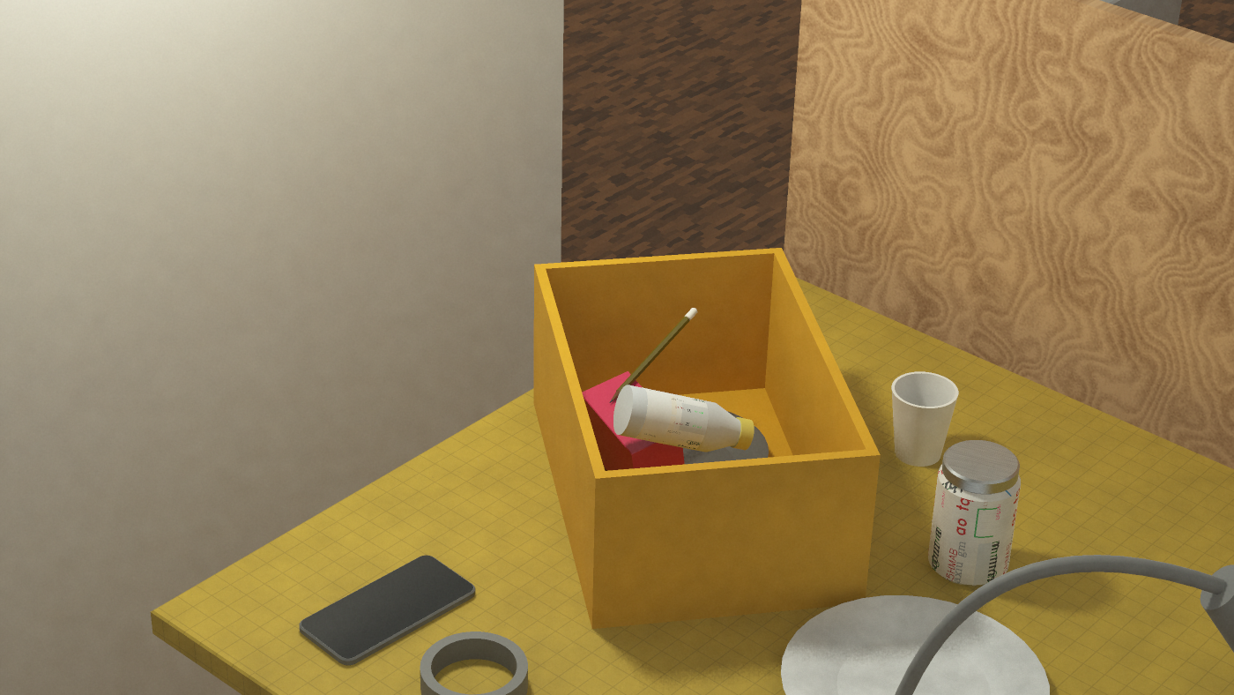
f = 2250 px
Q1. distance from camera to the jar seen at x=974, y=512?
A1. 2.09 meters

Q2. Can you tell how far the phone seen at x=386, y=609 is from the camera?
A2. 2.08 meters

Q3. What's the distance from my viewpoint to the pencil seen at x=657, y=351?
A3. 2.24 meters

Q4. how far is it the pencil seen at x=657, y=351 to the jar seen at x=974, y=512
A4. 0.36 meters

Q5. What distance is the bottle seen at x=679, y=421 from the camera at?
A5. 2.12 meters

